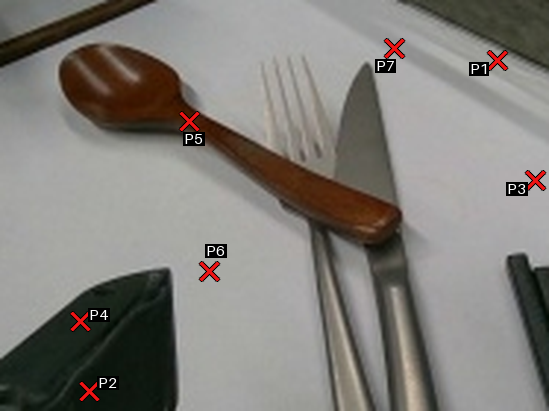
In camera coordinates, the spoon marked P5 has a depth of 0.248m.
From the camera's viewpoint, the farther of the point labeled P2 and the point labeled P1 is the point labeled P1.
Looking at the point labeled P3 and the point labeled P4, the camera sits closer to the point labeled P4.
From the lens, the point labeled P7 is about 0.279m away.
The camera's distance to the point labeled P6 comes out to 0.207m.
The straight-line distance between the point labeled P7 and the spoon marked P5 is 0.097m.
